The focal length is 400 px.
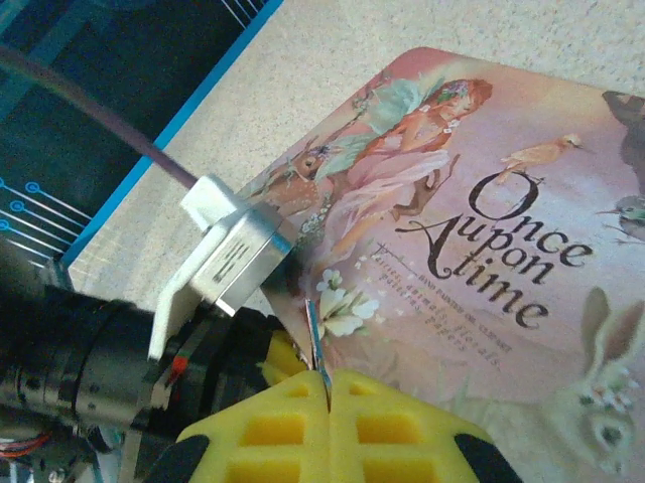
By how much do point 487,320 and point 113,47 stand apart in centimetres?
67.2

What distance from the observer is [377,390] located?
0.080 meters

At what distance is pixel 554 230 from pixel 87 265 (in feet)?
2.026

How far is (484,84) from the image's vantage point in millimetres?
213

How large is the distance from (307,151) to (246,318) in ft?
0.397

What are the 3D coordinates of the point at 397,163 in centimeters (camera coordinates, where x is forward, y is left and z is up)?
(22.1, -4.1, 4.6)

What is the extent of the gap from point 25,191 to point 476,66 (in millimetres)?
664

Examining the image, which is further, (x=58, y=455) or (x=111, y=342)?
(x=58, y=455)

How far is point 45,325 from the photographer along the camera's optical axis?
0.176 meters

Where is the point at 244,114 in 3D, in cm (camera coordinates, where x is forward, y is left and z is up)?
(52.9, 10.7, 17.7)

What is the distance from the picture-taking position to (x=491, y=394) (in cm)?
14.4

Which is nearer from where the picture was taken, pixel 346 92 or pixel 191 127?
pixel 346 92

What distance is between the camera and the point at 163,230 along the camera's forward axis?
0.503 m

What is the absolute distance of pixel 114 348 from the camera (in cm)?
17.4

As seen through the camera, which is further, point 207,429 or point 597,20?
point 597,20

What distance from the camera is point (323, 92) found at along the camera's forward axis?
0.450 metres

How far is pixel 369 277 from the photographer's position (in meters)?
0.196

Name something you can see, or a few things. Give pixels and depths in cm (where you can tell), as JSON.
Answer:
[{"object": "key", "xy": [314, 335]}, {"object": "pink picture tin", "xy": [474, 231], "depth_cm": 17.8}]
